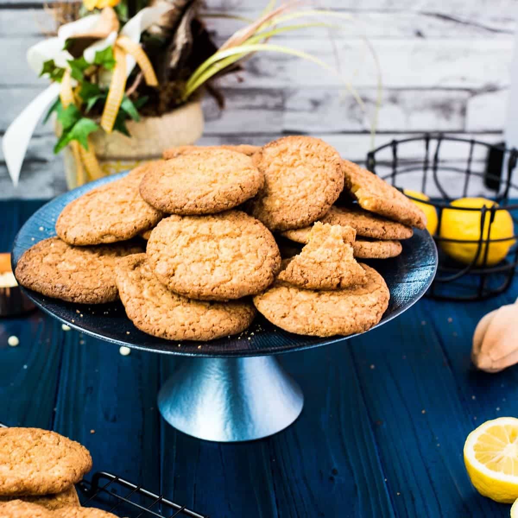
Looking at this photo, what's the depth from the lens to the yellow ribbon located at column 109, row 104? Roughly 90.7 centimetres
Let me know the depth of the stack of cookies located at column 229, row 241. Roughly 68.1 centimetres
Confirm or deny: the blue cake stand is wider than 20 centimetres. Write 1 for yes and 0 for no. 1
